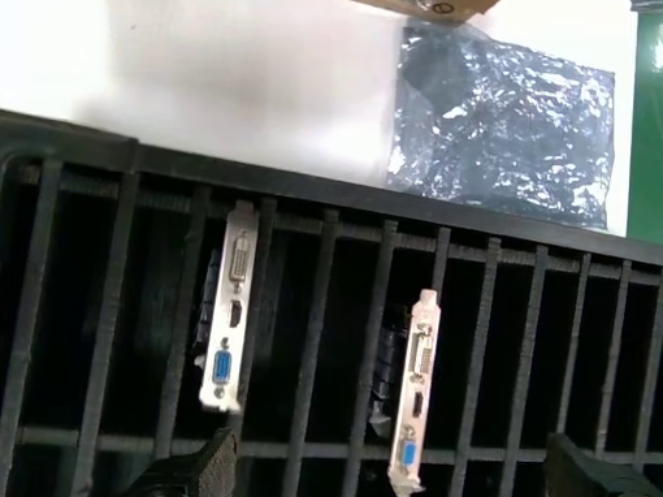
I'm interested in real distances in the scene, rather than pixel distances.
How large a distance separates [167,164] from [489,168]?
289 mm

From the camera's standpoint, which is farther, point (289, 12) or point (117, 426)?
point (289, 12)

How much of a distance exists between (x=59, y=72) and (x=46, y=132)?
0.518 ft

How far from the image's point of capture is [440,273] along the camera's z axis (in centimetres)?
32.6

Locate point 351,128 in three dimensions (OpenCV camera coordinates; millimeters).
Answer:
(17, -101, 428)

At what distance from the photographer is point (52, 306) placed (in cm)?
29.5

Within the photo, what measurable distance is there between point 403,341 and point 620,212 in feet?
1.047

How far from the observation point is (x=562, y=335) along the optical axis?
0.357 m

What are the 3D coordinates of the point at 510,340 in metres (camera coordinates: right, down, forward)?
(0.125, 0.064, 0.352)

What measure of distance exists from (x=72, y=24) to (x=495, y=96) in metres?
0.345

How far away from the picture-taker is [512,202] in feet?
1.461

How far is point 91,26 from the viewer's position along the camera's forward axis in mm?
379

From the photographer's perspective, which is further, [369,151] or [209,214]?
[369,151]

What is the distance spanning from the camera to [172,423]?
29.9cm

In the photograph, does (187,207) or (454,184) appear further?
(454,184)

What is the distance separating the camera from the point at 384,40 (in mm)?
429

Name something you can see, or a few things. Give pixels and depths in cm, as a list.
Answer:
- black container (21, 182): 27.0 cm

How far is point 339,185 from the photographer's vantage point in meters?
0.290
